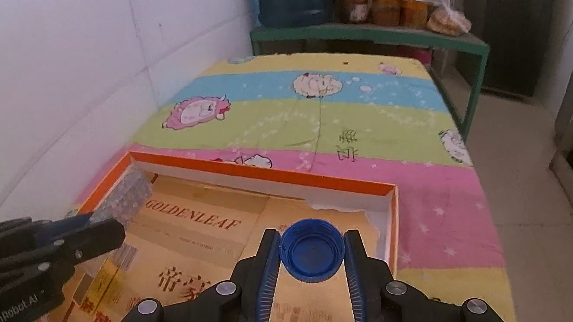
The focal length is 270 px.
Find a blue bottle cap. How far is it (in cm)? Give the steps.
Pixel: (312, 256)
Edges: (312, 218), (312, 283)
Size in pixels = 283 - 218 = 65 px
True size ≈ 3.1 cm
Depth = focal length × true size / size in pixels = 270 × 3.1 / 65 = 12.9 cm
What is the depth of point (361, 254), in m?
0.101
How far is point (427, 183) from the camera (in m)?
0.254
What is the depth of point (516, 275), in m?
0.635
